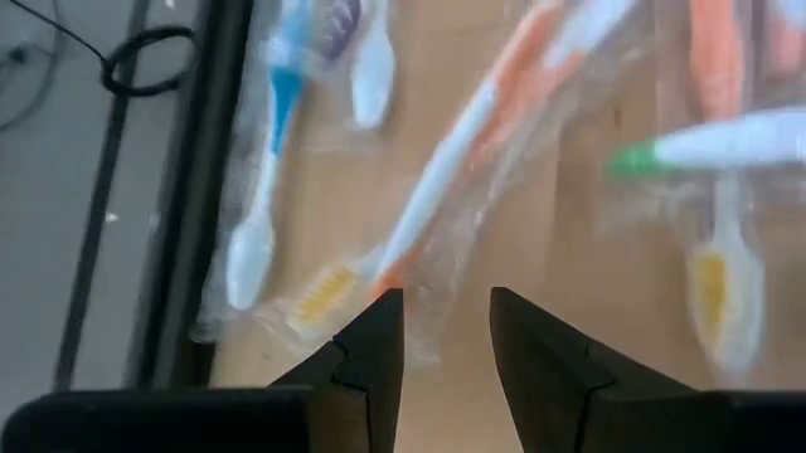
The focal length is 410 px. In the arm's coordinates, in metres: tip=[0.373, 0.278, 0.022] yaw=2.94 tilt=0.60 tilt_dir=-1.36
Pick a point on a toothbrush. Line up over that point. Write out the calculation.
Toothbrush: pixel (726, 266)
Where the gripper would land: (455, 302)
Offset right in the picture ≈ 0.073 m
Offset up in the picture ≈ 0.009 m
Picture right, in the arm's axes = (cos(yaw), sin(yaw)) = (cos(2.94), sin(2.94)) = (-0.980, 0.200)
Picture up, in the arm's axes = (-sin(yaw), cos(yaw)) = (-0.200, -0.980)
Move = offset right * picture right + offset up * picture up = 0.073 * (-0.980, 0.200) + 0.009 * (-0.200, -0.980) = (-0.073, 0.006) m
Goal = tip + move = (0.373, 0.278) + (-0.073, 0.006) = (0.300, 0.284) m
Distance to move = sqrt((-0.073)^2 + 0.006^2) = 0.073 m
Lined up already (within 0.02 m)? 0.073 >= 0.02, so no
